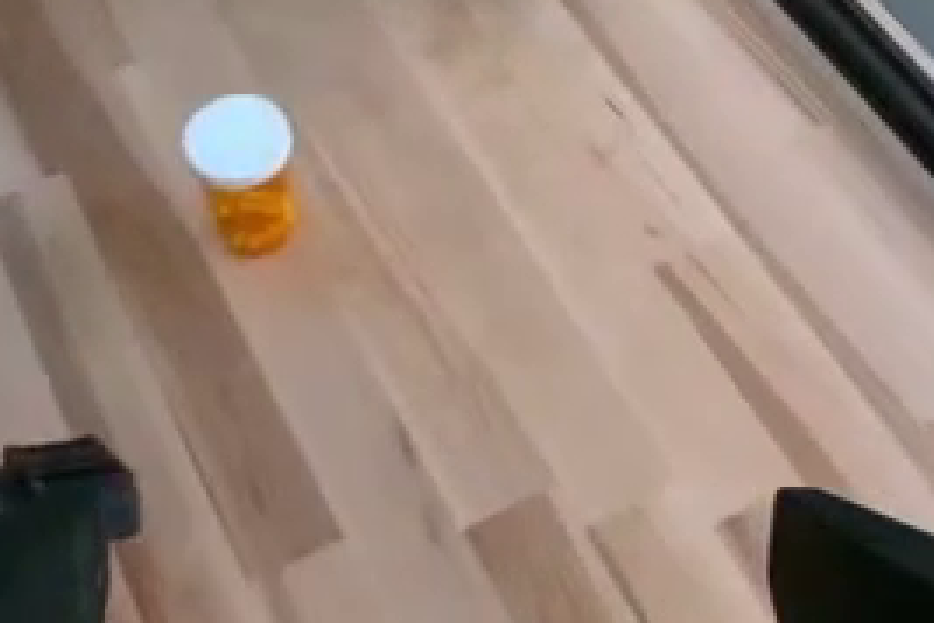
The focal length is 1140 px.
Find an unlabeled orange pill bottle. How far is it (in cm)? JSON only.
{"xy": [239, 141], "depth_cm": 47.8}
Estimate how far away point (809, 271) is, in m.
0.506
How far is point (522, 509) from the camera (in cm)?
46.5
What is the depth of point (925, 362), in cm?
48.2
